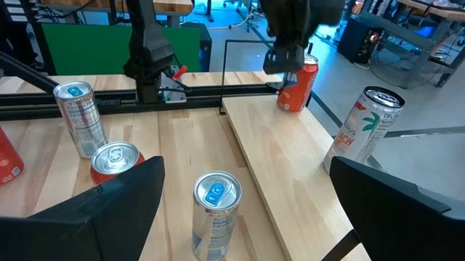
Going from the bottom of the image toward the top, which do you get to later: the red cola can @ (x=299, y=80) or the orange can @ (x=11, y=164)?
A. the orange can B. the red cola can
B. the red cola can
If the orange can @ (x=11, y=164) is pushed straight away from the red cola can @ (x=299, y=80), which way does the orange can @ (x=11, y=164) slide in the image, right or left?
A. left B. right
A. left
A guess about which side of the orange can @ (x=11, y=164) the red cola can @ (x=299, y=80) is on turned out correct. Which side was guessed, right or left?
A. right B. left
A. right
